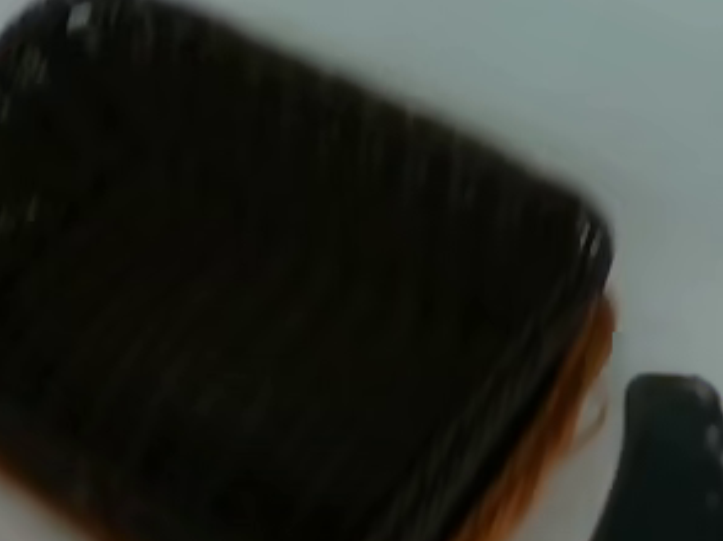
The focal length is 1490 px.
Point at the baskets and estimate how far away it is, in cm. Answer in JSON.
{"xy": [193, 306], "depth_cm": 69.1}
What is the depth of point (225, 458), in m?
0.64
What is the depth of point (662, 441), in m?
0.11
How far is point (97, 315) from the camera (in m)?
0.69
